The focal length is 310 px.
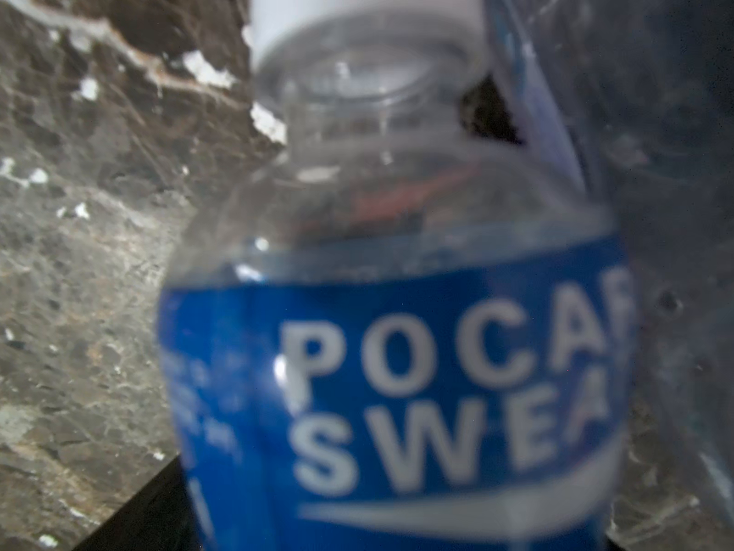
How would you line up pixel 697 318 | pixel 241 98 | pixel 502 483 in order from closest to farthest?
pixel 502 483
pixel 241 98
pixel 697 318

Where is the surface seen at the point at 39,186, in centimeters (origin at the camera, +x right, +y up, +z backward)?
(-8.3, 2.1, -7.3)

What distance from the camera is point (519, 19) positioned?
2.93 inches

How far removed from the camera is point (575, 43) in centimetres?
7.6

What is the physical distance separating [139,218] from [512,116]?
0.316 feet

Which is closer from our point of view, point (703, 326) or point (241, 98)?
point (241, 98)

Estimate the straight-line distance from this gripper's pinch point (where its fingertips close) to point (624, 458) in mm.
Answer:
90

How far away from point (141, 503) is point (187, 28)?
101mm

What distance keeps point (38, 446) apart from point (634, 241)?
18.2 centimetres

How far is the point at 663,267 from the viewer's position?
9.0 cm

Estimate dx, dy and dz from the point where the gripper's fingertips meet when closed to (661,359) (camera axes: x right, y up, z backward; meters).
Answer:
(0.094, 0.030, -0.003)

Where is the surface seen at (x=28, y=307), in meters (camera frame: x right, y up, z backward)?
(-0.094, -0.008, -0.078)

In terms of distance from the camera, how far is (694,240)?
0.089 meters

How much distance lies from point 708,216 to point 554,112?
0.164ft

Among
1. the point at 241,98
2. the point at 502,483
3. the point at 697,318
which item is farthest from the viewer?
the point at 697,318

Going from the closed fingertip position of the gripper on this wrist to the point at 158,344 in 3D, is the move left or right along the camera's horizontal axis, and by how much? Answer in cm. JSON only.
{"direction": "left", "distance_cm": 5.2}

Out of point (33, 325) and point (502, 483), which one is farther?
point (33, 325)

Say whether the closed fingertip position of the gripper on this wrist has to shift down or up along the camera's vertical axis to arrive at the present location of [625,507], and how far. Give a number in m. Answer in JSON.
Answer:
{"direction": "down", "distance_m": 0.020}

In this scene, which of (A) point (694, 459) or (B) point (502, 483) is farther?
(A) point (694, 459)

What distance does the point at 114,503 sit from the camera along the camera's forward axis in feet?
0.306

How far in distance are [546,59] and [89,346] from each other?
0.138m

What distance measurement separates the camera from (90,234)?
0.076m

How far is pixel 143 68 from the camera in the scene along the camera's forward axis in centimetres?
7.0

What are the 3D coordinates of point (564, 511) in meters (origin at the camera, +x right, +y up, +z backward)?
(0.039, -0.044, -0.063)

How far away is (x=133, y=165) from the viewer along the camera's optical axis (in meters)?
0.074

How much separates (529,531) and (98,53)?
128 millimetres

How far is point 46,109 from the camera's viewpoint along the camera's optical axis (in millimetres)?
69
